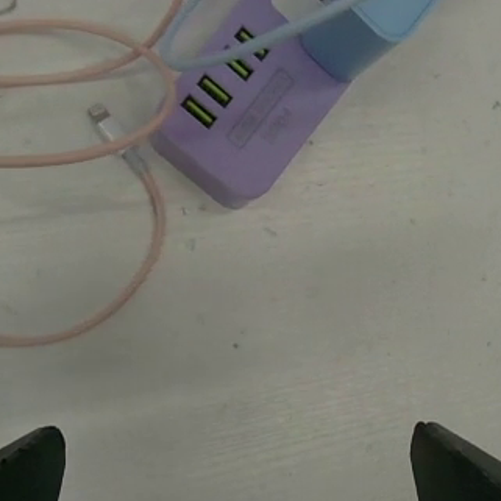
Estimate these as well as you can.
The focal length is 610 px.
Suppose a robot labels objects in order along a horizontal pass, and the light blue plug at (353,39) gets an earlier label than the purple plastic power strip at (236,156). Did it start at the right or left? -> Right
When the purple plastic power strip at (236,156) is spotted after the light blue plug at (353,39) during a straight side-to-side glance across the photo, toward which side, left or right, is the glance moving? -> Left
